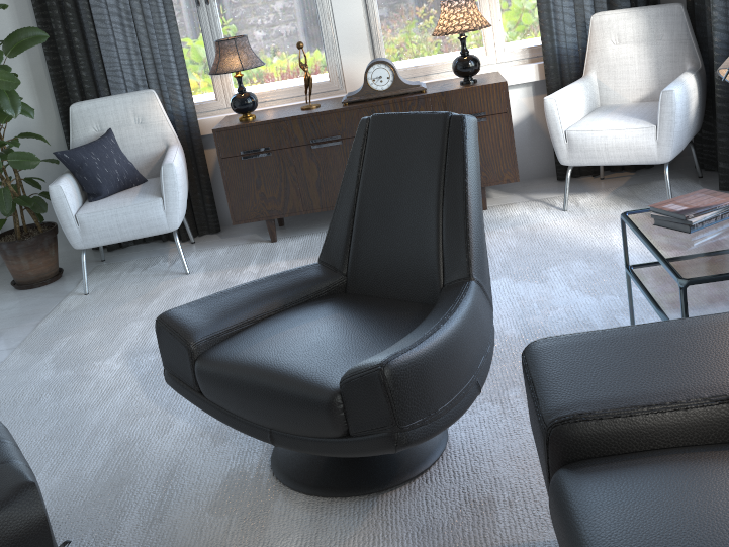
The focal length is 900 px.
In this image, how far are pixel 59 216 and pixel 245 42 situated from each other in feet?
3.85

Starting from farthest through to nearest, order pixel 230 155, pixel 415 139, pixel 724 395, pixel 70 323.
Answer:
pixel 230 155, pixel 70 323, pixel 415 139, pixel 724 395

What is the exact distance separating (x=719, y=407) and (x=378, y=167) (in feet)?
3.93

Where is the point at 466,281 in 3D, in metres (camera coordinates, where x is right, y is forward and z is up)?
(0.26, 2.28, -0.02)

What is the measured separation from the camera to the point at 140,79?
175 inches

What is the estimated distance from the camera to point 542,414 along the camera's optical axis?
1672 mm

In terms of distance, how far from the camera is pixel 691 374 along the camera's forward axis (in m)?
1.67

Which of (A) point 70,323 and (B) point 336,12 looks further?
(B) point 336,12

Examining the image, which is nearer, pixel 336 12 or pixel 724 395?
pixel 724 395

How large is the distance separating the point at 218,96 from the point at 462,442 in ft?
9.25

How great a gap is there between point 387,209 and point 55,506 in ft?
3.91

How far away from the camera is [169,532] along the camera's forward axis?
221 centimetres

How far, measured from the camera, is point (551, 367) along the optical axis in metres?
1.77

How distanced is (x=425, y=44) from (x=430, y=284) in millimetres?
2453

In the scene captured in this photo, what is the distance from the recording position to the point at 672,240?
7.74ft

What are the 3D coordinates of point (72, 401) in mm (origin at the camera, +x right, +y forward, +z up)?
(-981, 3023, -429)

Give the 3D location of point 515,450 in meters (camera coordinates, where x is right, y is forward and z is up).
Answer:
(0.38, 2.29, -0.44)

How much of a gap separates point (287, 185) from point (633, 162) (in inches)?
62.3

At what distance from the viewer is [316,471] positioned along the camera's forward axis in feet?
7.52

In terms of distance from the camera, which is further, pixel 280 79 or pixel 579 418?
pixel 280 79

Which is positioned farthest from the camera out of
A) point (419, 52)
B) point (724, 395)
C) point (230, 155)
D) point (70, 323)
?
point (419, 52)

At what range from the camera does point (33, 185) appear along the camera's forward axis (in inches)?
175

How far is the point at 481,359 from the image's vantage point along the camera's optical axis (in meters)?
2.16
